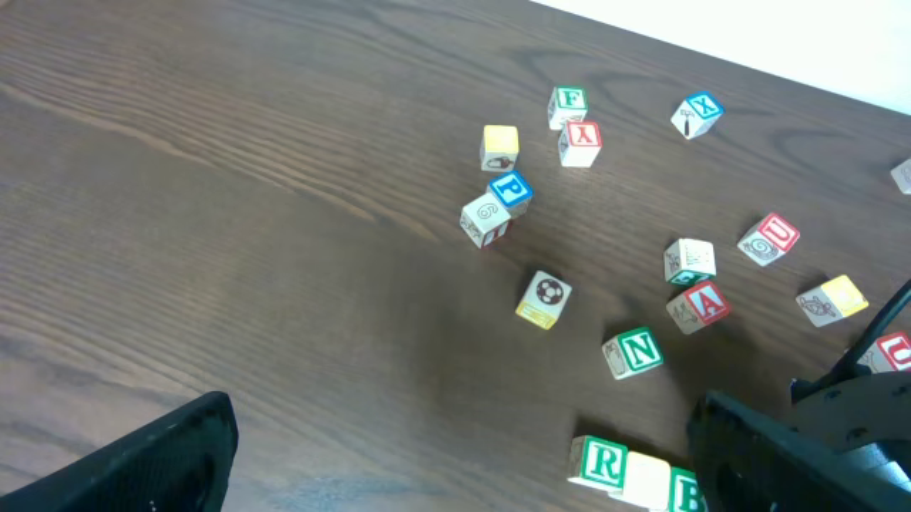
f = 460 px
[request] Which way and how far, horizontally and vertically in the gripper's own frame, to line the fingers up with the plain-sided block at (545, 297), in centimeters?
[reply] right 6.7, then down 11.2
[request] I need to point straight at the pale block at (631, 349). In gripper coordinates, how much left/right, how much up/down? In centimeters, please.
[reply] right 12.8, then down 14.1
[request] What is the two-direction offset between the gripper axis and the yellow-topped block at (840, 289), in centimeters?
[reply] right 31.7, then down 12.0
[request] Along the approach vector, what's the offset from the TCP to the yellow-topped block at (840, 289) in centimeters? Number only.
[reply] 25.9
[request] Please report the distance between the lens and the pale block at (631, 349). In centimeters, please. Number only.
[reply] 34.3
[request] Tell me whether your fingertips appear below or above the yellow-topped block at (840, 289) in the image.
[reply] below
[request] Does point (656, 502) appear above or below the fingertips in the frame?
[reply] below
